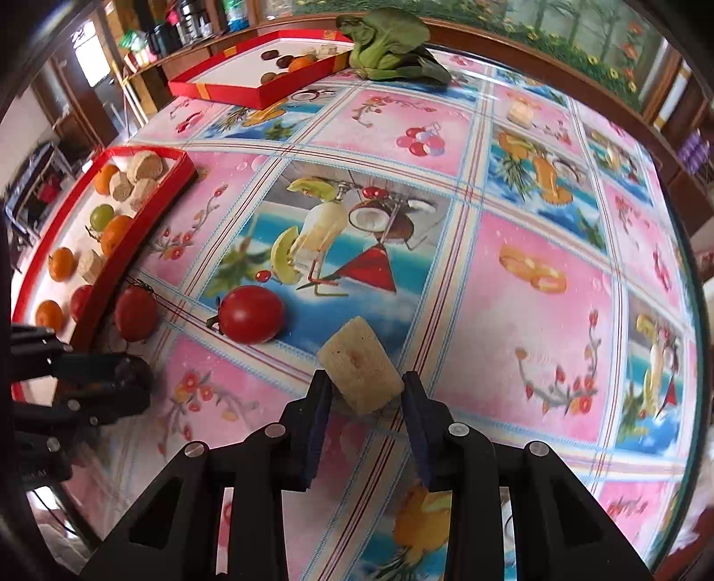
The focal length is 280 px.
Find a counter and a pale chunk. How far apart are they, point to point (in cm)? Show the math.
Counter: pixel (536, 224), depth ≈ 16.6 cm
Pale chunk: pixel (360, 370), depth ≈ 10.4 cm
Gap across the image ≈ 15.3 cm
Depth gap = 16.6 - 10.4 = 6.2 cm
Straight-line distance = √(gap across the image² + depth gap²) = √(15.3² + 6.2²) = 16.5 cm
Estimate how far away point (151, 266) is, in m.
0.159
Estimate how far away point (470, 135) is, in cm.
20.4
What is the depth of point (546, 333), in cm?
13.8
